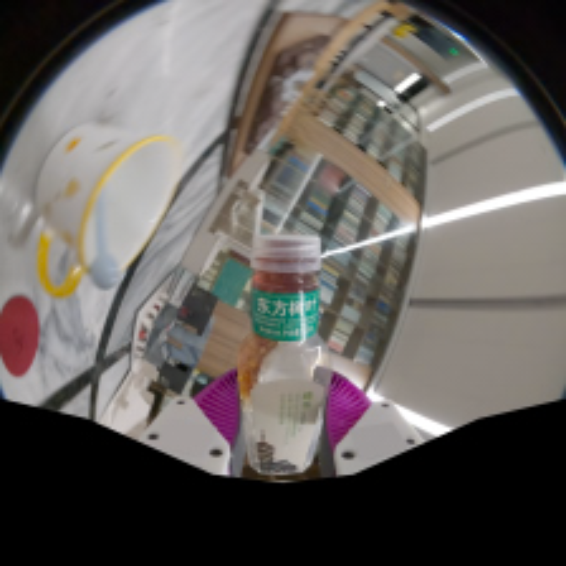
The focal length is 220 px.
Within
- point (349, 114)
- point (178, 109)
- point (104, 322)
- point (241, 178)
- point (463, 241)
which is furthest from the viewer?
point (349, 114)

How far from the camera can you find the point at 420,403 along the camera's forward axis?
1973 millimetres

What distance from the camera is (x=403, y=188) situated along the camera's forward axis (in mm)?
3158

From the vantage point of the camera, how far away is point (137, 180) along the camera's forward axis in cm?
10.4

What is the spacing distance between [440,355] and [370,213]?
7.043 feet

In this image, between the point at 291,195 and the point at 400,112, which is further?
the point at 400,112

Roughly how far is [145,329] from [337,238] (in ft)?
8.107

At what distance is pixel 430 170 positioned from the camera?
10.838ft

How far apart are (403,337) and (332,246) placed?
1658 millimetres

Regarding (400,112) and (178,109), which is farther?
(400,112)

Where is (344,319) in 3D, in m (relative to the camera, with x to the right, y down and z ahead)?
(0.760, 0.461, 2.635)

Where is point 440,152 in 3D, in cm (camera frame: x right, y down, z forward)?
(331.5, -272.2, 306.5)

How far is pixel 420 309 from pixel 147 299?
3187 mm

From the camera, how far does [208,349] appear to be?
205.8cm

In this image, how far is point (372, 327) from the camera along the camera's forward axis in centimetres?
278.4

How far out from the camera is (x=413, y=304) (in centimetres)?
284.2

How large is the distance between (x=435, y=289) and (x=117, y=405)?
3388mm

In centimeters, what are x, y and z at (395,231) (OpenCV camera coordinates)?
(171.9, -78.3, 301.9)

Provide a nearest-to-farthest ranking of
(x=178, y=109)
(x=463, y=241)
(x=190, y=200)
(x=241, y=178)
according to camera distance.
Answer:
(x=178, y=109) < (x=190, y=200) < (x=241, y=178) < (x=463, y=241)

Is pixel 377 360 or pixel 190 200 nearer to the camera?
pixel 190 200

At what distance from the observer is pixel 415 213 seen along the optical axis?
3.220 metres

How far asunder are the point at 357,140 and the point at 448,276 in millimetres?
2598

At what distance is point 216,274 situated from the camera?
2173 mm
